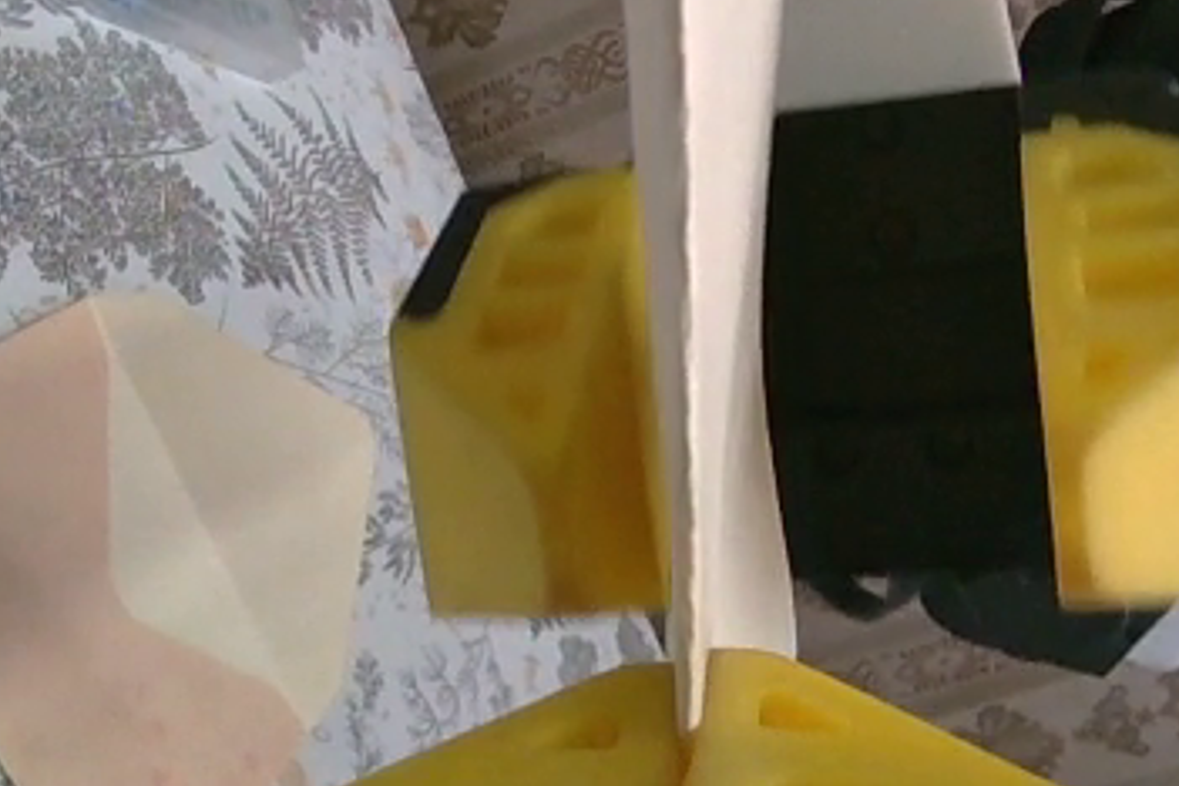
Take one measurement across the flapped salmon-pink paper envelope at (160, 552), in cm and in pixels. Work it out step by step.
True size ≈ 16.4 cm
Opposite edges: (31, 331), (293, 781)
Size in pixels = √((293 − 31)² + (781 − 331)²) = 521 px
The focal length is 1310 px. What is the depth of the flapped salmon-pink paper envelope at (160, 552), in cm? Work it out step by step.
Depth = focal length × true size / size in pixels = 1310 × 16.4 / 521 = 41.2 cm
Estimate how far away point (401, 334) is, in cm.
14.1
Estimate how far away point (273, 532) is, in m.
0.46
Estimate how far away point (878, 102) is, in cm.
17.8
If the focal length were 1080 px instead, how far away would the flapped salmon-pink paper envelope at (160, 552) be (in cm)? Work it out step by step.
Depth = focal length × true size / size in pixels = 1080 × 16.4 / 521 = 34.0 cm
